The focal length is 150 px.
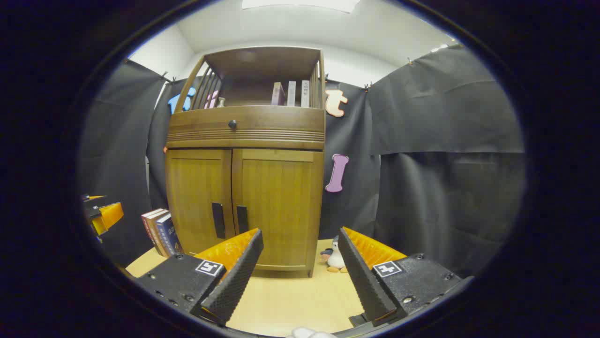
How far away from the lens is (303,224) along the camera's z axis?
1.534 feet

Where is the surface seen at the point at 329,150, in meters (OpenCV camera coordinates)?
(0.198, -0.172, 1.025)

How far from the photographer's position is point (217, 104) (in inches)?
27.92

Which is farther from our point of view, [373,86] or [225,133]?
[373,86]

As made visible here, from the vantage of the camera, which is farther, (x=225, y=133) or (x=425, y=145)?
(x=425, y=145)

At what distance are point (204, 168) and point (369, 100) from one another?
133.0 cm

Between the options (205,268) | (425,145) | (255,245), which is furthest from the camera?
(425,145)

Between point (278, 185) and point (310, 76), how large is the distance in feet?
2.309

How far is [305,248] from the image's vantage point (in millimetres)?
479

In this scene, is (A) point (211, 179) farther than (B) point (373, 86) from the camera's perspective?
No

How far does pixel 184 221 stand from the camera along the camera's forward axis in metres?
0.411

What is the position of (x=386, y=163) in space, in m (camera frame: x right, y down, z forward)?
(0.606, -0.076, 0.938)

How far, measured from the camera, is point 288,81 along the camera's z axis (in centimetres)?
75.9

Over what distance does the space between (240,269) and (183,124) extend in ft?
1.830

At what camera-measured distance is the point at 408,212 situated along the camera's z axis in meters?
0.676

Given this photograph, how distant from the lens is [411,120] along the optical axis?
665mm

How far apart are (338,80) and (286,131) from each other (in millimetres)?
1026

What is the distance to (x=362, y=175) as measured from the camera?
1082 millimetres

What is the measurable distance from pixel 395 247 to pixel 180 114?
4.481 feet

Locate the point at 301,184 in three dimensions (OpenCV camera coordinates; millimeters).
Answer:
(2, 42, 453)

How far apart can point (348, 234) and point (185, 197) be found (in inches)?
20.98

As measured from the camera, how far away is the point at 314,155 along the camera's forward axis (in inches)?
17.64

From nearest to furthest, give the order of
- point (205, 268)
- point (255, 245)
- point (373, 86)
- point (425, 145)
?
point (205, 268) < point (255, 245) < point (425, 145) < point (373, 86)
